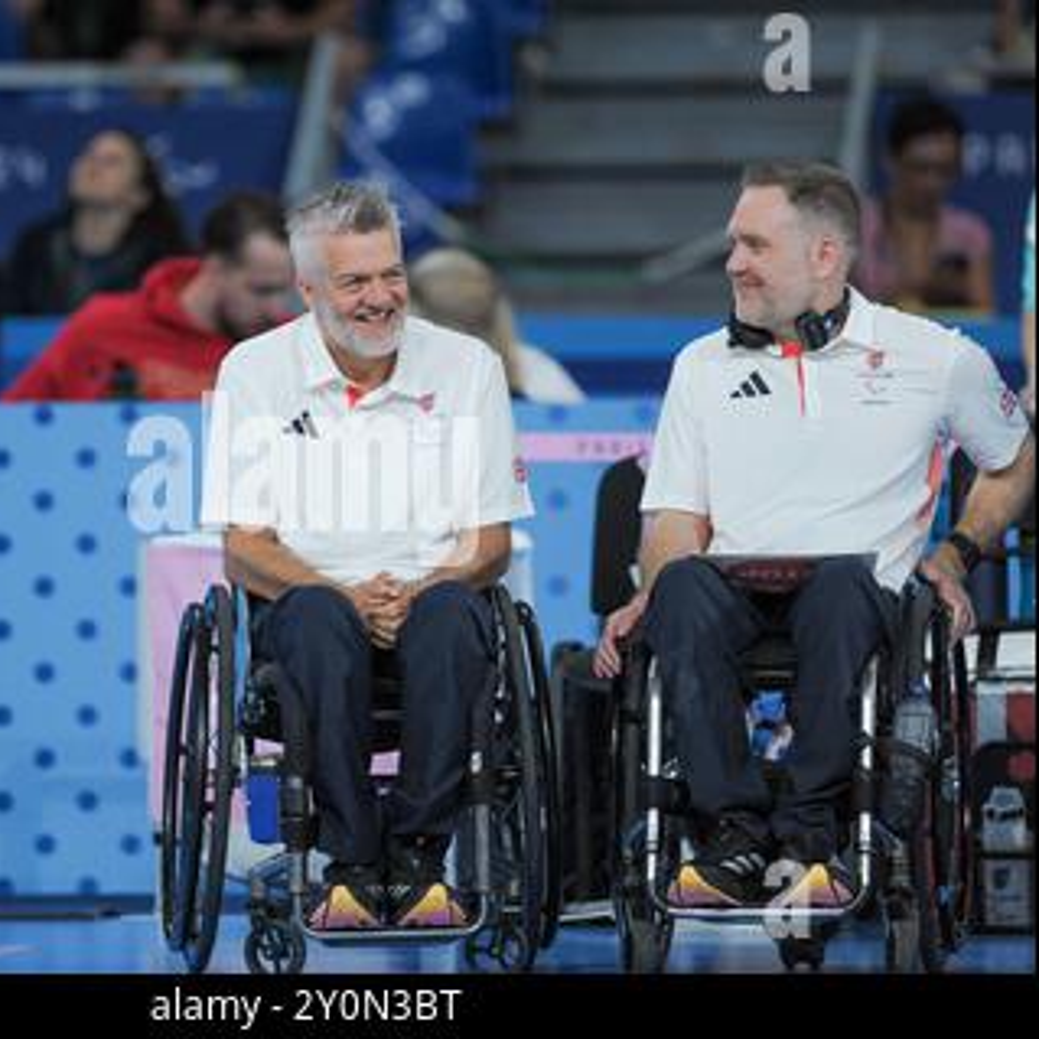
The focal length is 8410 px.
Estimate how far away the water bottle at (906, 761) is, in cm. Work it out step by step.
Opposite edges: (921, 686), (896, 833)
Physical span ≈ 25.3 cm
Span in the image = sqrt((921 - 896)^2 + (833 - 686)^2) = 149 px
Depth = focal length * physical span / span in the image = 8410 * 25.3 / 149 = 1428.0 cm
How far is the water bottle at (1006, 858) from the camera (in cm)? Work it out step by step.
Opposite edges: (1004, 785), (1006, 931)
Physical span ≈ 29.2 cm
Span in the image = sqrt((1006 - 1004)^2 + (931 - 785)^2) = 146 px
Depth = focal length * physical span / span in the image = 8410 * 29.2 / 146 = 1682.0 cm
